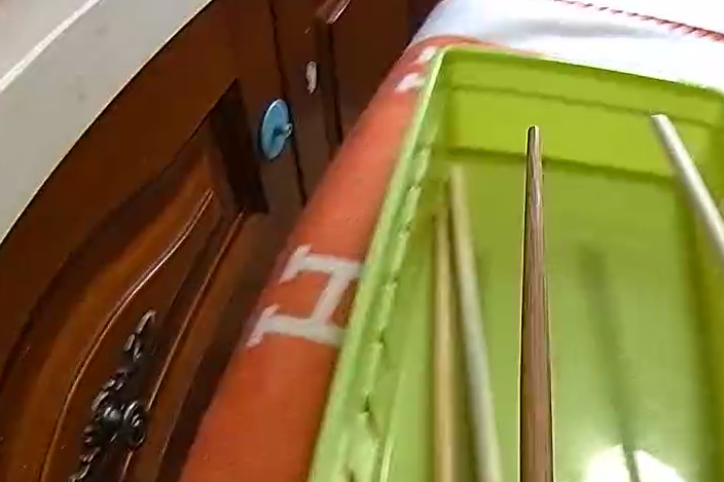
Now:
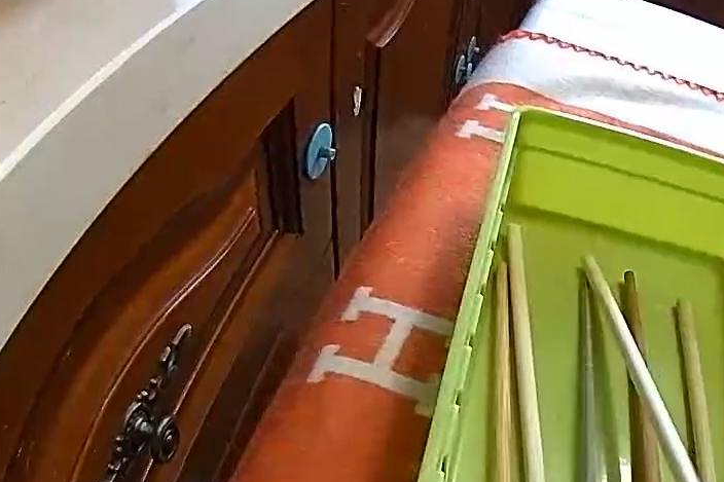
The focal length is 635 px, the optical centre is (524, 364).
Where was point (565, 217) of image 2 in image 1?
[506, 153]
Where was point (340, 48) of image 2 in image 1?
[284, 27]
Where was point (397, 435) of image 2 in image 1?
hidden
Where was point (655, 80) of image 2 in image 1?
[603, 15]
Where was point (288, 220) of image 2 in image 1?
[251, 201]
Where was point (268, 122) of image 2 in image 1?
[212, 105]
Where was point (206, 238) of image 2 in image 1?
[161, 225]
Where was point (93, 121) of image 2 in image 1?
[11, 117]
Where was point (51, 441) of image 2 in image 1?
[18, 435]
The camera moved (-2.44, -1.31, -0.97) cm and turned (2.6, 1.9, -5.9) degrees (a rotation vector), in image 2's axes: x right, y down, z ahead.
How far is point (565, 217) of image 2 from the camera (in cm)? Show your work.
Same point in image 1: (506, 153)
Lens distortion: too large to triangulate
Depth ≈ 26.5 cm
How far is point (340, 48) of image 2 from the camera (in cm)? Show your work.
Same point in image 1: (284, 27)
Lens distortion: too large to triangulate
Depth ≈ 34.2 cm
